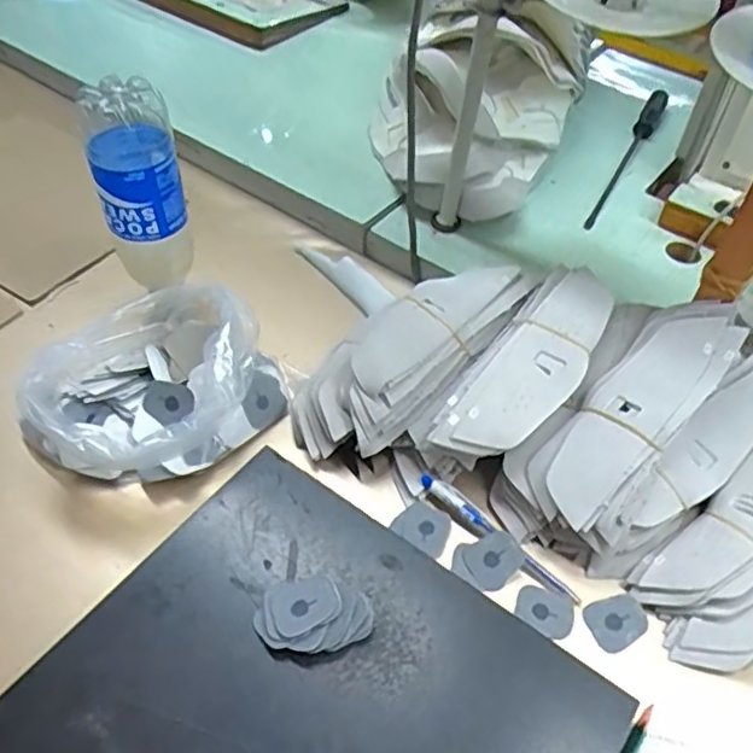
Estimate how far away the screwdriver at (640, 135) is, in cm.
78.9
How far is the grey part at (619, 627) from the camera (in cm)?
47.8
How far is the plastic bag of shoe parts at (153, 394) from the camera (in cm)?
54.2
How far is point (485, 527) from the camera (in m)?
0.50
